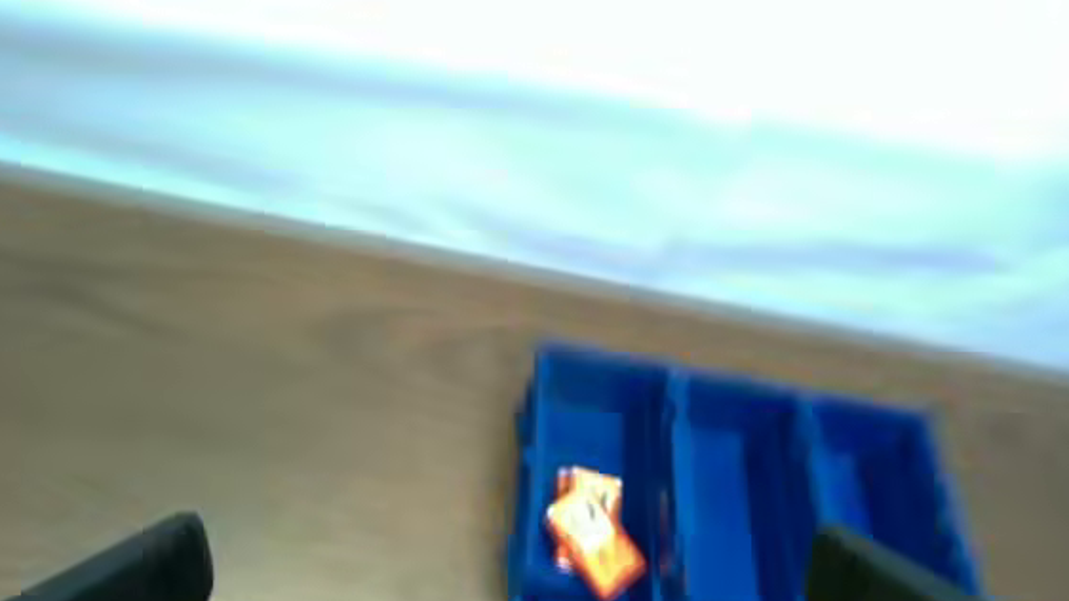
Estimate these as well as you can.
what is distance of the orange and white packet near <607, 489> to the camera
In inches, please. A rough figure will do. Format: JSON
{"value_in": 16}
